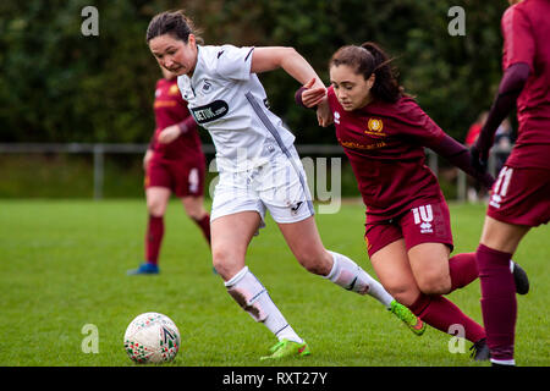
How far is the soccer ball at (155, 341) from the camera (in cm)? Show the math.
Endpoints: (123, 337), (180, 337)
True size ~ 31.4 cm
Apparent size = 180 - 123 = 57 px
Focal length ~ 1660 px
Depth = focal length * true size / apparent size = 1660 * 31.4 / 57 = 914.5 cm
